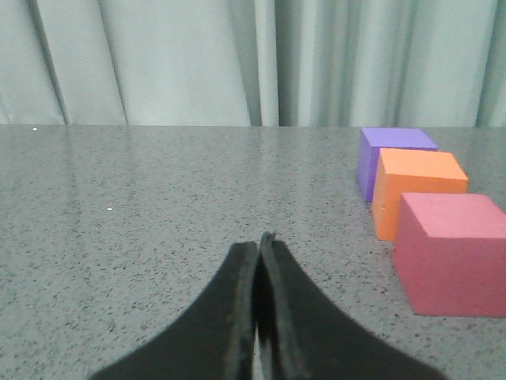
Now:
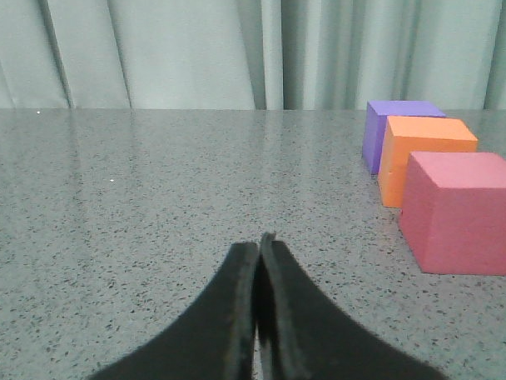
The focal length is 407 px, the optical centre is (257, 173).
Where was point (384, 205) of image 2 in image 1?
[377, 238]
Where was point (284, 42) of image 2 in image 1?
[279, 59]
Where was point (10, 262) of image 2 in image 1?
[11, 303]
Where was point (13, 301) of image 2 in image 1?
[16, 348]
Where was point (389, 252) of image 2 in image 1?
[382, 291]
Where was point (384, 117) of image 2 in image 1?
[377, 148]
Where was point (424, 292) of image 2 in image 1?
[417, 335]
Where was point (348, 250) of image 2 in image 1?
[342, 289]
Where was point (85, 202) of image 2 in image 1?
[83, 234]
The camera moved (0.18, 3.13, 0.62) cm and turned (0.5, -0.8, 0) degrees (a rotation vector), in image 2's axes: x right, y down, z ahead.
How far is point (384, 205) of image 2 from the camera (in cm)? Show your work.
Match in image 1: (377, 238)
Lens distortion: small
Without the rotation = (377, 238) rotated by (-0.5, 0.8, 0) degrees = (383, 242)
Disparity in y = 242 − 205 = 37 px
Pixels from centre = 242 − 173 = 69 px
Depth = (focal length × move down − pixels from centre × move ahead) ÷ disparity = (407 × 3.13 − 69 × 0.62) ÷ 37 = (1273.91 − 42.78) ÷ 37 = 1231.13 ÷ 37 = 33.3 cm
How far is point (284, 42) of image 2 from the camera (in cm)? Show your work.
Match in image 1: (279, 59)
Lens distortion: small
Without the rotation = (279, 59) rotated by (-0.5, 0.8, 0) degrees = (285, 63)
Disparity in y = 63 − 42 = 21 px
Pixels from centre = 63 − 173 = -110 px
Depth = (focal length × move down − pixels from centre × move ahead) ÷ disparity = (407 × 3.13 − (-110) × 0.62) ÷ 21 = (1273.91 − (-68.2)) ÷ 21 = 1342.11 ÷ 21 = 63.9 cm
